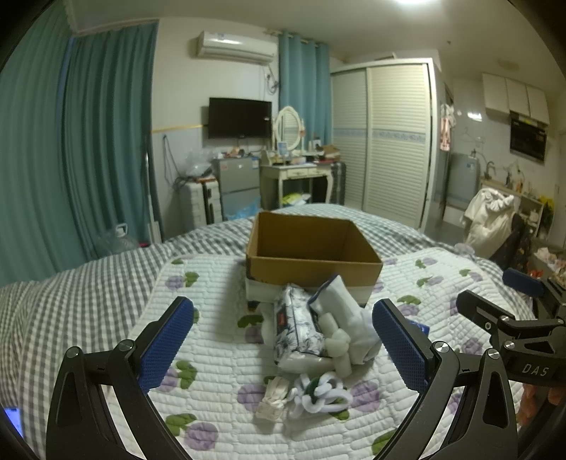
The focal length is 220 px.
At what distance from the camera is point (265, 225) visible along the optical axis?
1.543 feet

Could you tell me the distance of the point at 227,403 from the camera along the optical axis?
21.4 centimetres

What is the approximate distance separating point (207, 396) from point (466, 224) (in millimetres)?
1928

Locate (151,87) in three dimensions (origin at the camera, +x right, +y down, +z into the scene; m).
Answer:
(-1.191, -1.382, 1.385)

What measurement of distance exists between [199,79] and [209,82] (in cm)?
11.4

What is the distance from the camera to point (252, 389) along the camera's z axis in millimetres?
236

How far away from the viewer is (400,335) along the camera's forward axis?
7.7 centimetres

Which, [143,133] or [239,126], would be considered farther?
[239,126]

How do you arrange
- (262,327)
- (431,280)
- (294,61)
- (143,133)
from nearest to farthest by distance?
(262,327), (431,280), (143,133), (294,61)

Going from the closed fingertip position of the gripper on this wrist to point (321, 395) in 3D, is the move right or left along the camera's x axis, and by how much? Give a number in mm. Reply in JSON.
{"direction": "right", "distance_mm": 45}

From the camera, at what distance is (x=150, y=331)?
7.3 cm

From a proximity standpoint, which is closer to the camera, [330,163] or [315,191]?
[330,163]

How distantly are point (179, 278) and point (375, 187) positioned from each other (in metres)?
2.532

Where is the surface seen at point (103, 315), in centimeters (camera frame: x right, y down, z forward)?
(-33.1, 14.4, 28.6)

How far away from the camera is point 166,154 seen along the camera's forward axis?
1730 mm

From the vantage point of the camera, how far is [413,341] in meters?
0.068

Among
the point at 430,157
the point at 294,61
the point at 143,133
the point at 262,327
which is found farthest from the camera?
the point at 294,61

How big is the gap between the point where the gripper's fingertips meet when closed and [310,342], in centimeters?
13.9

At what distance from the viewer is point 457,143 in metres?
2.182

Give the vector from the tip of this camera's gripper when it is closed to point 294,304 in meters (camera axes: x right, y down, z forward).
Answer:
(0.018, 0.052, 0.148)

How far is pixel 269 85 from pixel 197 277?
8.118 ft

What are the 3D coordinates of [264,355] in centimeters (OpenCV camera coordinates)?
(-2.4, 16.9, 28.3)

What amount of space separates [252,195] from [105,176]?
144.9 centimetres

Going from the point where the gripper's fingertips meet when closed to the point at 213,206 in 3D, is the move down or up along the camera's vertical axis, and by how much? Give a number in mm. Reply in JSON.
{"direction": "up", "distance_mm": 299}

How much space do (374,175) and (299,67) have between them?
1647 mm

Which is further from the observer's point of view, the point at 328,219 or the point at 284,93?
the point at 284,93

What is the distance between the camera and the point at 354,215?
0.762 m
